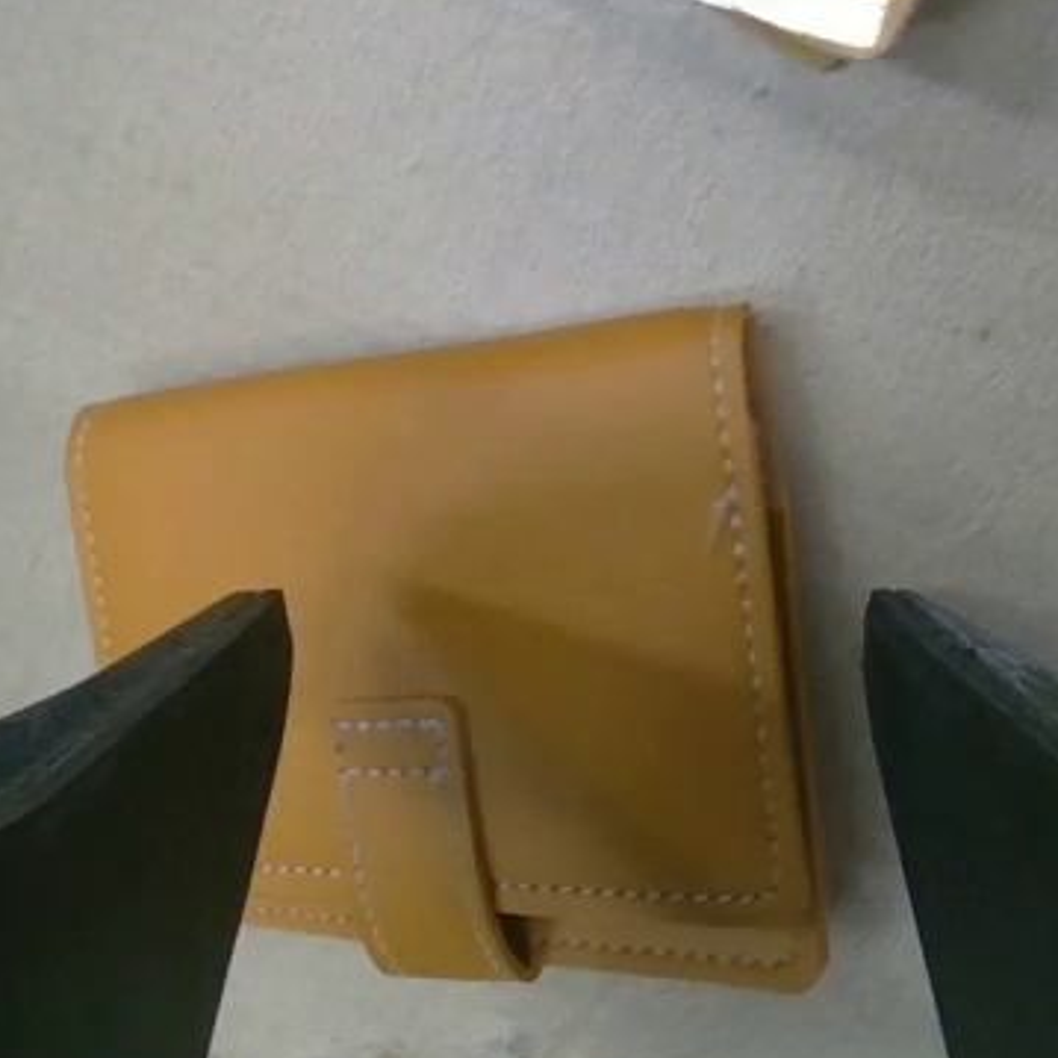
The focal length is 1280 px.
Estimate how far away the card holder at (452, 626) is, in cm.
16.2
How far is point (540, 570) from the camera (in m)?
0.154
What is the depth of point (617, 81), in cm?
15.7
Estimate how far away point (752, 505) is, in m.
0.143
